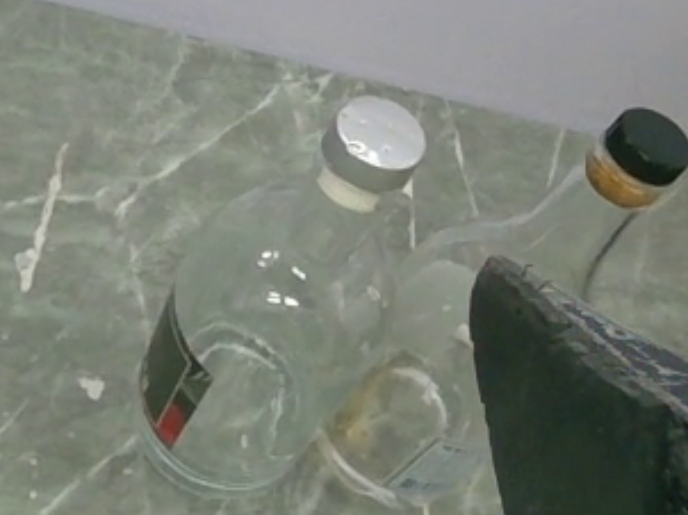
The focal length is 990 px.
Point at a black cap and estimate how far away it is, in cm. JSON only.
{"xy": [648, 142], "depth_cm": 33.7}
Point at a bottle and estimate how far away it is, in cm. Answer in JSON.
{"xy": [258, 358], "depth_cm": 39.7}
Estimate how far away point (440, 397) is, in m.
0.424
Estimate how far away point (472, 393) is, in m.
0.419
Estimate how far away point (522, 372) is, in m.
0.121
